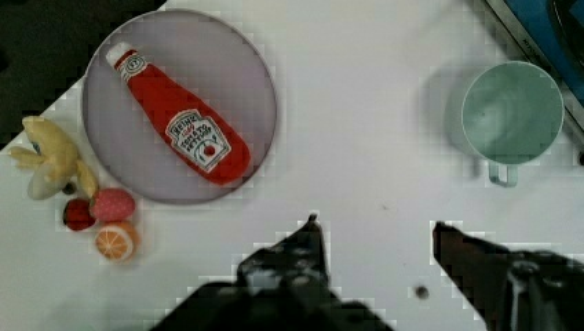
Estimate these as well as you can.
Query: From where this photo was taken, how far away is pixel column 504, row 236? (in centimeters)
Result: 58.2 cm
